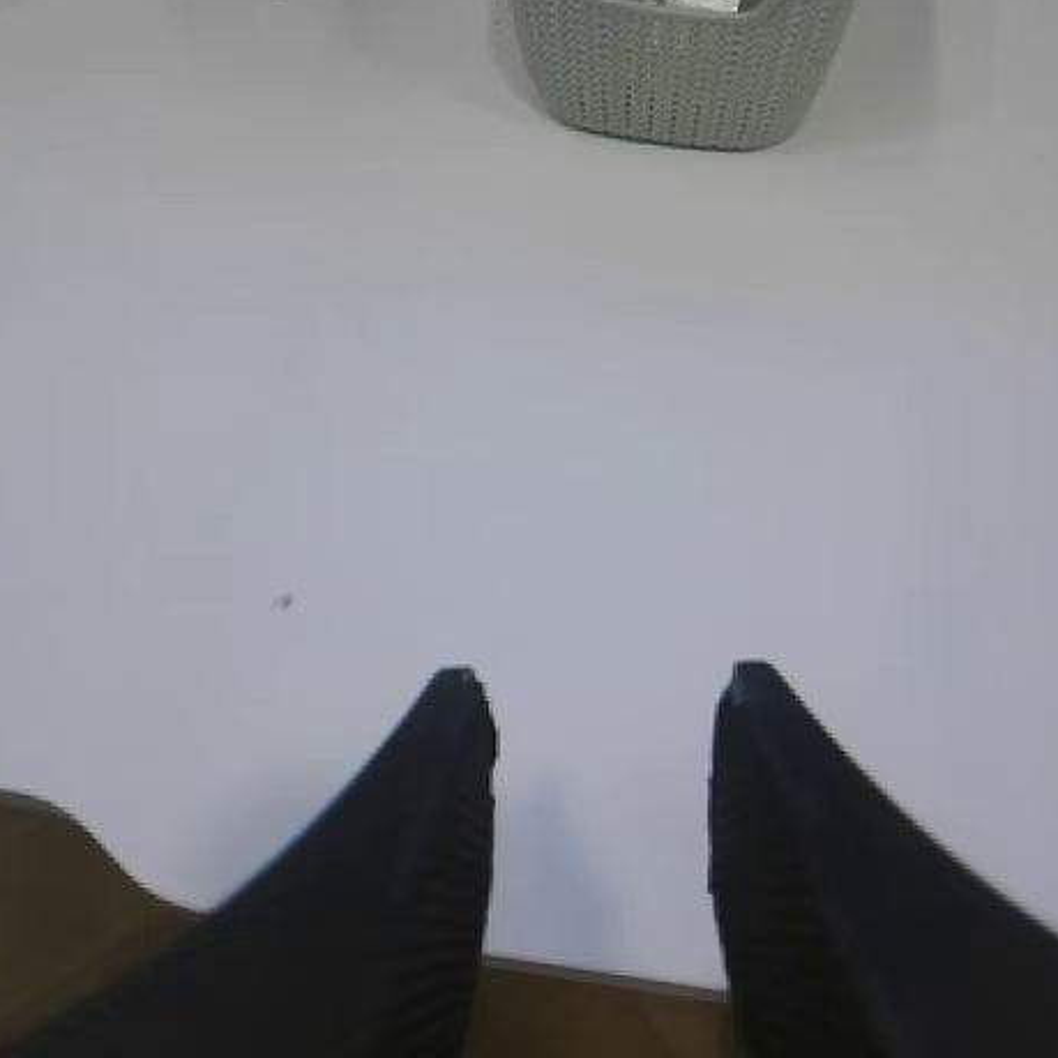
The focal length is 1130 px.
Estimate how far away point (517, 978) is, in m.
0.321
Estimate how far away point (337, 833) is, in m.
0.084
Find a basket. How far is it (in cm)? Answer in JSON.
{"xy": [630, 67], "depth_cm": 47.4}
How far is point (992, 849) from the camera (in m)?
0.341
